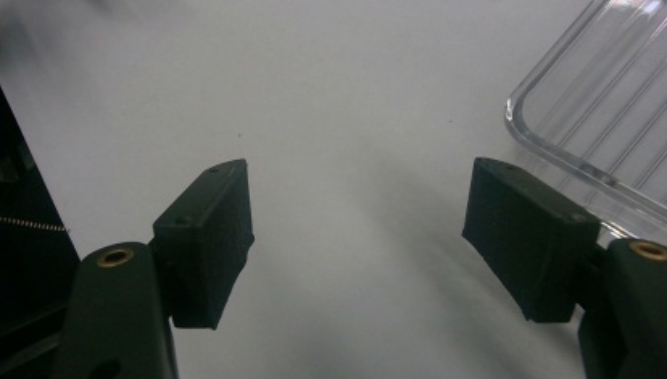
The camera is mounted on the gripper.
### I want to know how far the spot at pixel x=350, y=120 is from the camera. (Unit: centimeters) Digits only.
18.0

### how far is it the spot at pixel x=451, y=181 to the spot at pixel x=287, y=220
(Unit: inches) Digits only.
3.1

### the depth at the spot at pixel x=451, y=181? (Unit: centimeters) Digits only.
15.3

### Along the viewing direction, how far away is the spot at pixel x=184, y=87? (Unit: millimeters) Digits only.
226

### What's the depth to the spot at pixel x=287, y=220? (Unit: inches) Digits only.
6.7

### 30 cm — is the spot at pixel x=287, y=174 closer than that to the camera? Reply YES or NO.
YES.

